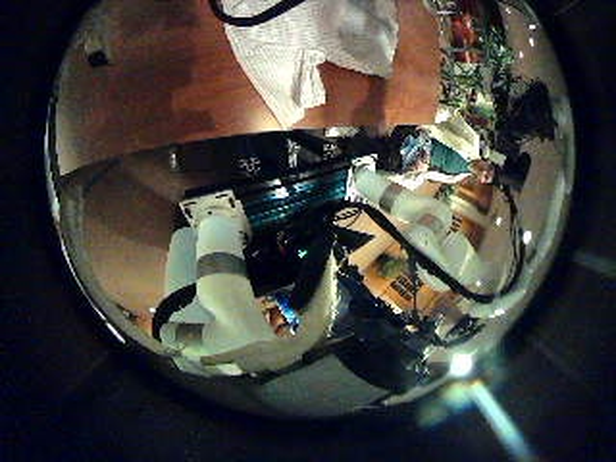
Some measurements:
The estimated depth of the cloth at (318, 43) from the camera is 217 mm.
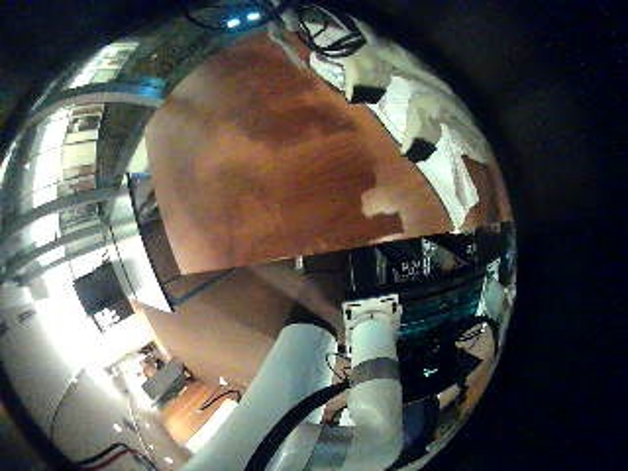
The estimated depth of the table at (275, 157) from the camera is 221 mm.
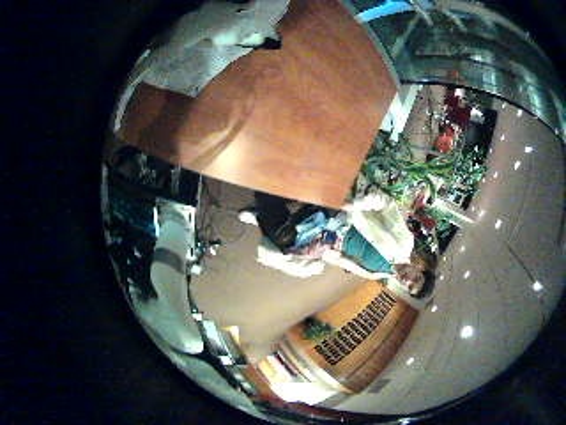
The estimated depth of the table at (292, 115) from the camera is 283 mm.
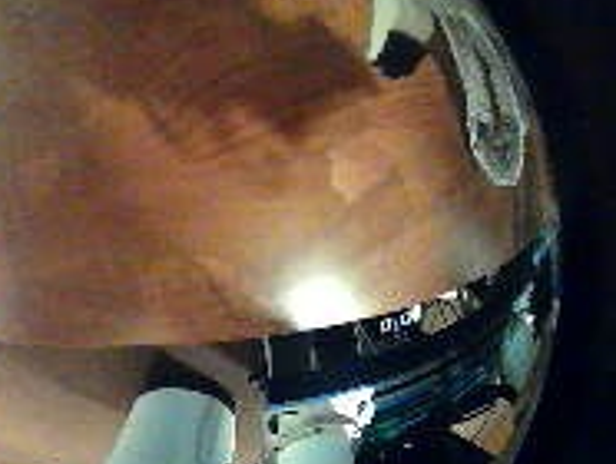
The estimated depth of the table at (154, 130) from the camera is 119 mm.
